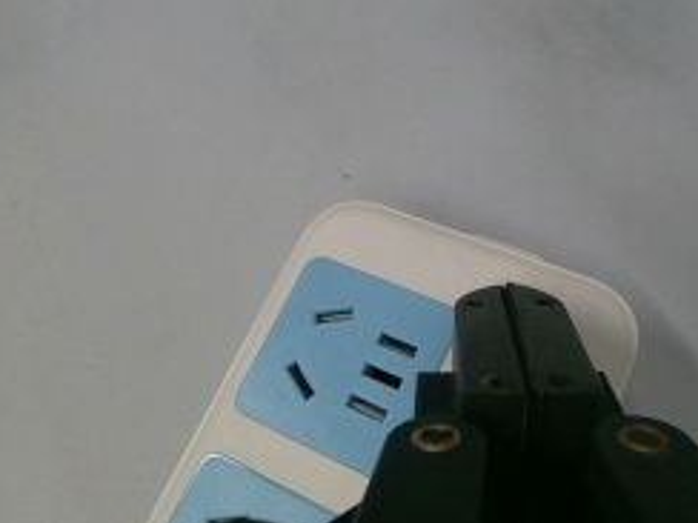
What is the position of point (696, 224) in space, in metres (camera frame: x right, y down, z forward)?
(0.079, -0.009, 0.132)

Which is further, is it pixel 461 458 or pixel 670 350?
pixel 670 350

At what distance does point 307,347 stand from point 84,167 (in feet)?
0.378

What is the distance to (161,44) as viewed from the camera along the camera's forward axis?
0.210m

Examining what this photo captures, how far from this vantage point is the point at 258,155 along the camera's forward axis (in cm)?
18.0

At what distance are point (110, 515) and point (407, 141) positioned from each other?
11.8 cm

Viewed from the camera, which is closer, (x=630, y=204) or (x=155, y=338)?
(x=630, y=204)

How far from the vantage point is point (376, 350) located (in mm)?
116

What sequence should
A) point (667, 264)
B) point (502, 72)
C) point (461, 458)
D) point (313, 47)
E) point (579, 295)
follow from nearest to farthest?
1. point (461, 458)
2. point (579, 295)
3. point (667, 264)
4. point (502, 72)
5. point (313, 47)

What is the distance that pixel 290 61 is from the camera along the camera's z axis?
189 mm

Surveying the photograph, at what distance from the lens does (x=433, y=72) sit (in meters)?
0.171

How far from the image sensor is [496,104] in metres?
0.161

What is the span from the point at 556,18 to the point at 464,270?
0.296 feet

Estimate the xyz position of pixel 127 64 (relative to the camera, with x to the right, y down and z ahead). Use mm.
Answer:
(-69, -62, 211)

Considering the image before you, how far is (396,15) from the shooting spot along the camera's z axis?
0.602 feet

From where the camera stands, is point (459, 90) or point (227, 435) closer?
point (227, 435)

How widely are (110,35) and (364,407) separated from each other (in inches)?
6.53

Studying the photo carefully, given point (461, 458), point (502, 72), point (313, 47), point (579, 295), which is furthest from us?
point (313, 47)

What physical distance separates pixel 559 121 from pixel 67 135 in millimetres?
149

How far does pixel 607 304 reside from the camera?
106mm

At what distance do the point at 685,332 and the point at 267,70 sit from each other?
5.37 inches

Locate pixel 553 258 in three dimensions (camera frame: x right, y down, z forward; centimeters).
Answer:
(4.8, -0.1, 14.0)

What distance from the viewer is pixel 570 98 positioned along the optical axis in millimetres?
155
